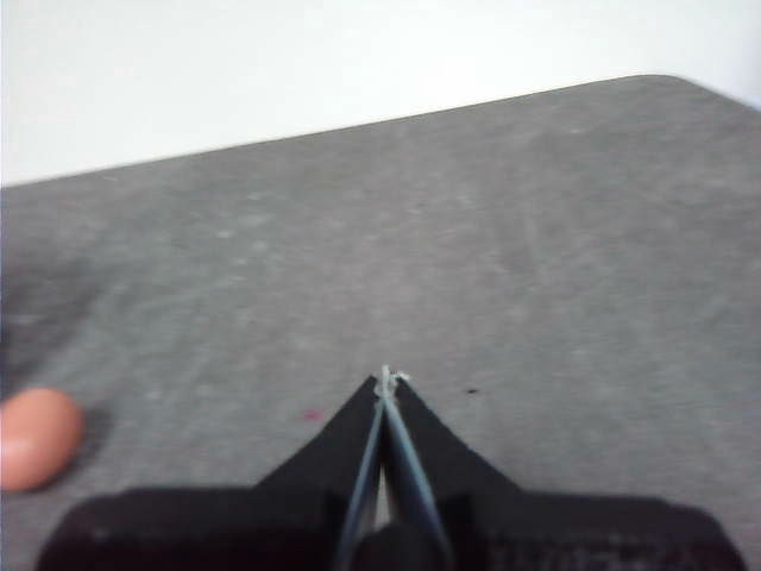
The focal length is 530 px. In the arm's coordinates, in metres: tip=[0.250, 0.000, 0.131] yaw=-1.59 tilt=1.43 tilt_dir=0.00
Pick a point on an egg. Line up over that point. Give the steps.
Egg: at (36, 439)
Where the gripper would land: below the image
Gap right in the image ≈ -0.192 m
Gap up in the image ≈ 0.094 m
Image right, in the arm's axes = (cos(yaw), sin(yaw)) = (cos(-1.59), sin(-1.59)) = (-0.019, -1.000)
Image up, in the arm's axes = (-sin(yaw), cos(yaw)) = (1.000, -0.019)
Move = gap right × image right + gap up × image up = -0.192 × (-0.019, -1.000) + 0.094 × (1.000, -0.019) = (0.098, 0.190) m
Target = tip + move = (0.250, 0.000) + (0.098, 0.190) = (0.348, 0.190) m
Distance to move = √(0.098² + 0.190²) = 0.214 m
Lined up before the move (within 0.02 m)? 0.214 ≥ 0.02, so no
